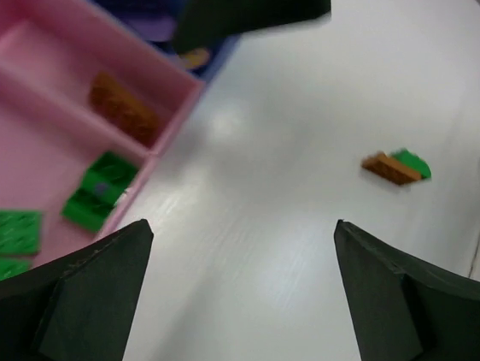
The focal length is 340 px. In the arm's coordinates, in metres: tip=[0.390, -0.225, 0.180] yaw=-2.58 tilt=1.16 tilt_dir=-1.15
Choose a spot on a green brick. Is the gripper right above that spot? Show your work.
Green brick: at (13, 234)
Going straight down, the gripper lands at: (189, 256)
Gap right in the image ≈ -0.132 m
Gap up in the image ≈ 0.011 m
Image right, in the arm's axes = (cos(yaw), sin(yaw)) = (cos(-2.58), sin(-2.58)) = (-0.846, -0.533)
Image up, in the arm's axes = (-sin(yaw), cos(yaw)) = (0.533, -0.846)
Move = gap right * image right + gap up * image up = -0.132 * (-0.846, -0.533) + 0.011 * (0.533, -0.846) = (0.118, 0.061) m
New position = tip + move = (0.390, -0.225) + (0.118, 0.061) = (0.508, -0.164) m
Length of the move = sqrt(0.118^2 + 0.061^2) = 0.133 m
Lined up (within 0.02 m)? 0.133 >= 0.02, so no
